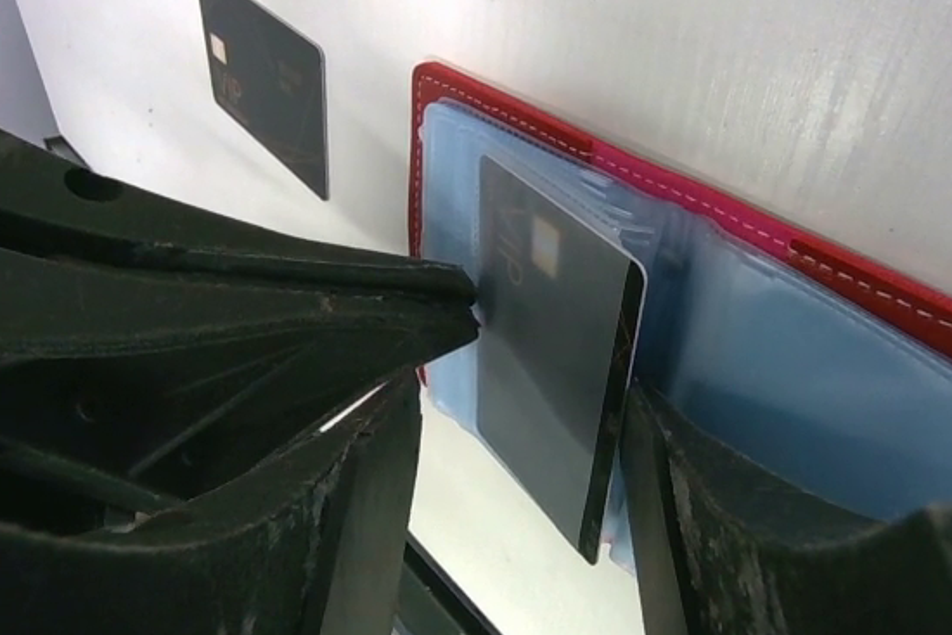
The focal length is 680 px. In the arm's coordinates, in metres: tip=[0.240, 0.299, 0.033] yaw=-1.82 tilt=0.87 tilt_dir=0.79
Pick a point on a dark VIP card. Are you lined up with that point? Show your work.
Dark VIP card: at (267, 68)
Spot straight below the gripper: (549, 374)
Gap right in the picture: about -0.143 m
Gap up in the picture: about 0.053 m
Picture right, in the arm's axes = (cos(yaw), sin(yaw)) = (cos(-1.82), sin(-1.82)) = (-0.247, -0.969)
Picture up, in the arm's axes = (-sin(yaw), cos(yaw)) = (0.969, -0.247)
Move = gap right * picture right + gap up * picture up = -0.143 * (-0.247, -0.969) + 0.053 * (0.969, -0.247) = (0.087, 0.125) m
Goal = tip + move = (0.240, 0.299) + (0.087, 0.125) = (0.327, 0.424) m
Length of the move = sqrt(0.087^2 + 0.125^2) = 0.152 m
Lined up (within 0.02 m)? 0.152 >= 0.02, so no
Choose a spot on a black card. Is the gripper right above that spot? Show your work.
Black card: at (563, 289)
Spot straight below the gripper: (549, 374)
Gap right in the picture: about 0.005 m
Gap up in the picture: about 0.024 m
Picture right, in the arm's axes = (cos(yaw), sin(yaw)) = (cos(-1.82), sin(-1.82)) = (-0.247, -0.969)
Picture up, in the arm's axes = (-sin(yaw), cos(yaw)) = (0.969, -0.247)
Move = gap right * picture right + gap up * picture up = 0.005 * (-0.247, -0.969) + 0.024 * (0.969, -0.247) = (0.022, -0.011) m
Goal = tip + move = (0.240, 0.299) + (0.022, -0.011) = (0.262, 0.288) m
Length of the move = sqrt(0.022^2 + (-0.011)^2) = 0.025 m
Lined up (within 0.02 m)? 0.025 >= 0.02, so no
